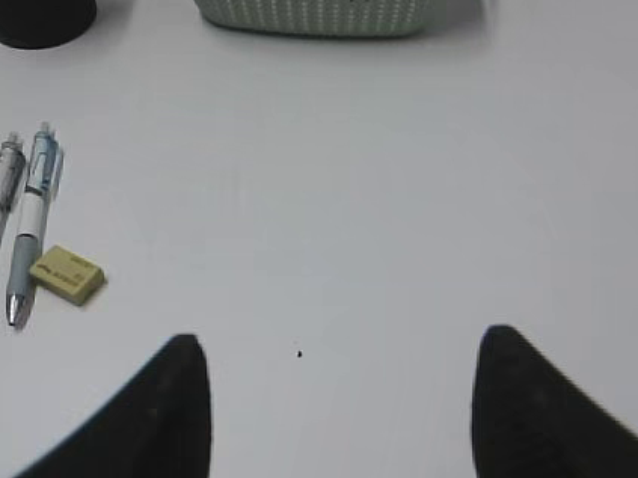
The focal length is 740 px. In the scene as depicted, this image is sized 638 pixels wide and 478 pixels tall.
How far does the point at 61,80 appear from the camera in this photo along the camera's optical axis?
49.1 cm

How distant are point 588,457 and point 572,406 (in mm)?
12

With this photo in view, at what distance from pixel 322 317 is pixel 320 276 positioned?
2.6 centimetres

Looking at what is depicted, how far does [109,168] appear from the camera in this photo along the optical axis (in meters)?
0.44

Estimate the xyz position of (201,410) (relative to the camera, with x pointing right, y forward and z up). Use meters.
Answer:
(-0.018, 0.112, -0.026)

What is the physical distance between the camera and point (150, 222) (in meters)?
0.42

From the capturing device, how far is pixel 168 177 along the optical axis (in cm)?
44.0

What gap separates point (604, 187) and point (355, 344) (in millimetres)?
185

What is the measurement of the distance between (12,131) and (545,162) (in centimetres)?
32.5

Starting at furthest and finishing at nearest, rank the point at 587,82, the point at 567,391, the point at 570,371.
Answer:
the point at 587,82, the point at 570,371, the point at 567,391

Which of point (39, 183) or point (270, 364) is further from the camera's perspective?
point (39, 183)

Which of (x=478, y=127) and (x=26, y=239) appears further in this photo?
(x=478, y=127)

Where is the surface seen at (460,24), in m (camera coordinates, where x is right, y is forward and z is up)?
(0.102, 0.531, 0.155)

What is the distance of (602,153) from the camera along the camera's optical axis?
454 mm

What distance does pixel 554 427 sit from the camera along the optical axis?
0.288 feet

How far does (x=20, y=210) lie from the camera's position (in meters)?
0.42

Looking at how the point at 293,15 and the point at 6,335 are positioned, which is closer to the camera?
the point at 6,335

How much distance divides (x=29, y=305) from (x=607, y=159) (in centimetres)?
34.1

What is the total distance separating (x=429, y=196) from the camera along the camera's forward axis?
432mm

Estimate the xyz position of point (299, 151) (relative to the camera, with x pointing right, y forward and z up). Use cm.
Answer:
(-1.2, 45.4, 5.4)

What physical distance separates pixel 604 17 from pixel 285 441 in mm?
392

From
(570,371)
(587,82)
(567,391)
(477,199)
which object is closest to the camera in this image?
(567,391)

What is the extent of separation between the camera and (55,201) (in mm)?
429
